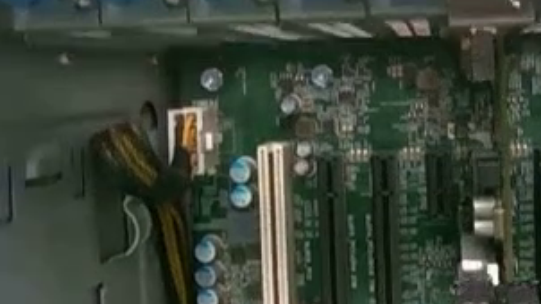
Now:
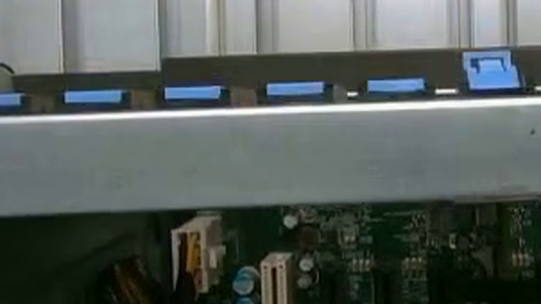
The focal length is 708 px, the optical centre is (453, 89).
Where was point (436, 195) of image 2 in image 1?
out of view
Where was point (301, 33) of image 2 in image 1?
out of view
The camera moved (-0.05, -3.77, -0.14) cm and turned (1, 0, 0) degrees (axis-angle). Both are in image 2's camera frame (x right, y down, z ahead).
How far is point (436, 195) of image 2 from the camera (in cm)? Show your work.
Match in image 1: out of view, so can't triangulate
Depth by eye ≈ 12.0 cm
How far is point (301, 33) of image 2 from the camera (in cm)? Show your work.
Match in image 1: out of view, so can't triangulate
Depth by eye ≈ 28.6 cm
